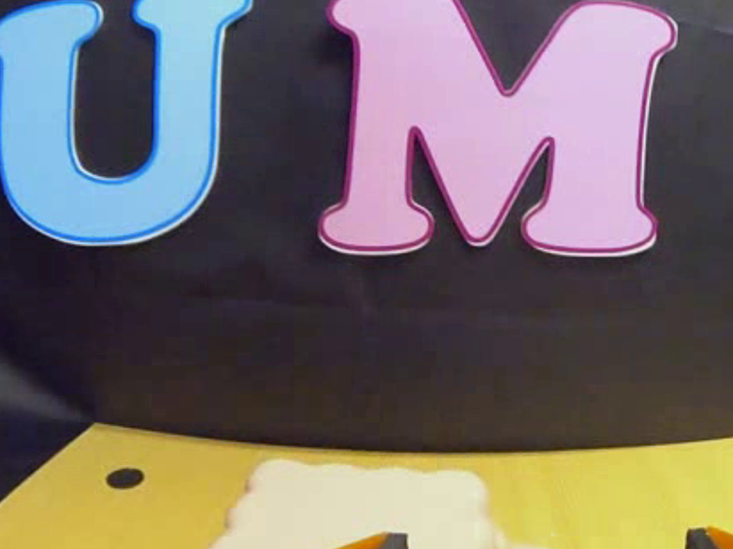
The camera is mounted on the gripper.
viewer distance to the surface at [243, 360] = 69 cm
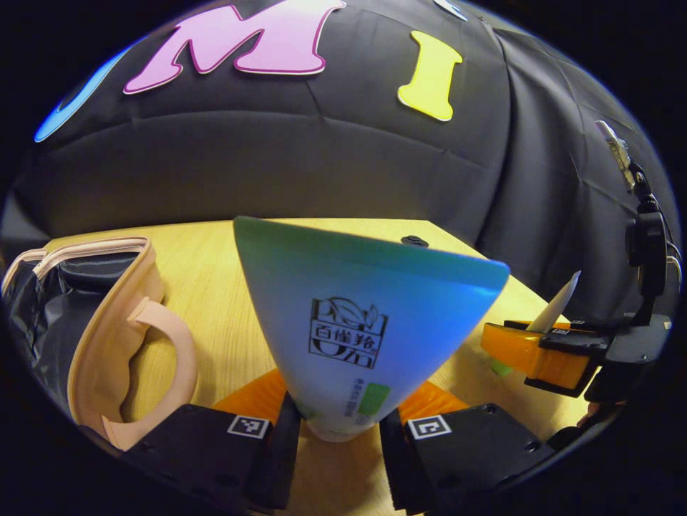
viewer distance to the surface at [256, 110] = 28 cm
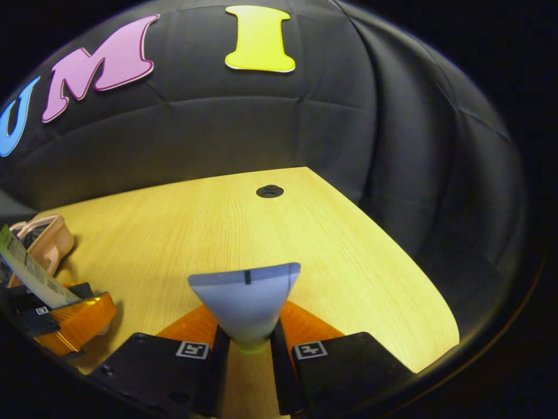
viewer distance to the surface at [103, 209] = 31 cm
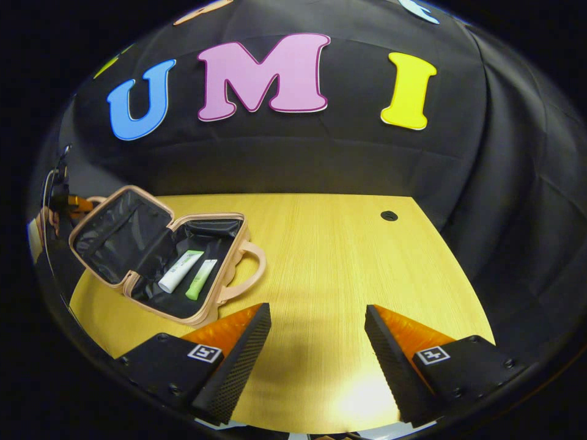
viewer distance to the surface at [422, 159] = 52 cm
